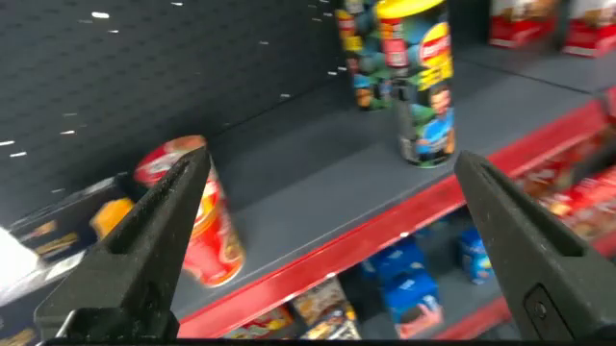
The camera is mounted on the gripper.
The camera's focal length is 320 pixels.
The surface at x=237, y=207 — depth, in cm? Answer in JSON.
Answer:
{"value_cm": 47.8}
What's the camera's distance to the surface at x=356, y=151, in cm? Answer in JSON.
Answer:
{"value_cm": 49.2}
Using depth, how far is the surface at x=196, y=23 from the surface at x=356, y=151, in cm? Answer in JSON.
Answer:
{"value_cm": 30.9}
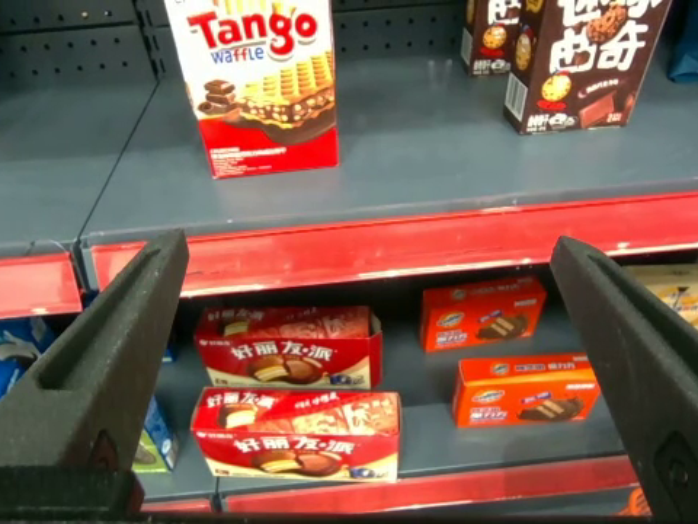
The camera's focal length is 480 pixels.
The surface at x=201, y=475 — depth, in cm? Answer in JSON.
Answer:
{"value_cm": 60.0}
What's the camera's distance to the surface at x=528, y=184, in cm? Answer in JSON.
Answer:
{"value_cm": 33.7}
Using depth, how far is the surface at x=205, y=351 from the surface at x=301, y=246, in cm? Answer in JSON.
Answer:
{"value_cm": 39.1}
